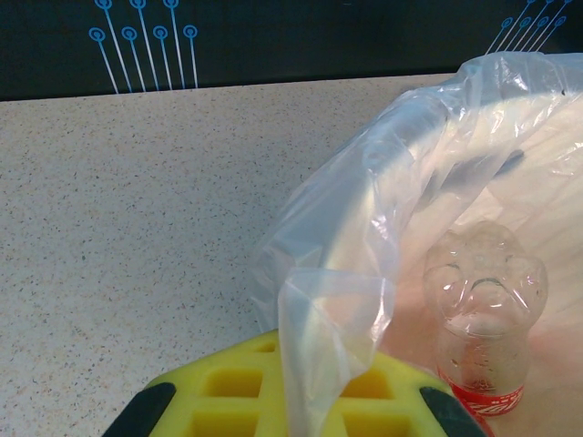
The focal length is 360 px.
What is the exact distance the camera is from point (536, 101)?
0.117 m

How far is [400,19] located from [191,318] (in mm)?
497

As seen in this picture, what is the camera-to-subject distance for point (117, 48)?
1.465 ft

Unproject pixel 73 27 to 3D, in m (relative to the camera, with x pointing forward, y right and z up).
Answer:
(0.413, -0.257, 0.224)

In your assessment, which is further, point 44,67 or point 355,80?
point 355,80

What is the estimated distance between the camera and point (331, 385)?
0.062 meters

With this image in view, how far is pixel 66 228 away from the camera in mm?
391

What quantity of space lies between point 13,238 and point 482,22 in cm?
71.1

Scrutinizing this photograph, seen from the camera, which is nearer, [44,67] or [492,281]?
[492,281]

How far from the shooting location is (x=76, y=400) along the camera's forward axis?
315mm

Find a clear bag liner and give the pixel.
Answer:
(332, 300)

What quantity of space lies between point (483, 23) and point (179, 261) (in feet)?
1.912

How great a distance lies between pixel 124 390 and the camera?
1.064ft

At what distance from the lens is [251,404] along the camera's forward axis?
5.8 cm

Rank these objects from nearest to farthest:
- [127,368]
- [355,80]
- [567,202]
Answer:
[567,202], [127,368], [355,80]

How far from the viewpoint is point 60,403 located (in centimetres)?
31.3

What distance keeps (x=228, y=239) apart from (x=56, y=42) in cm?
31.7

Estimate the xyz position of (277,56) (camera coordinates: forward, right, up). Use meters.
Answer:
(0.517, -0.021, 0.236)
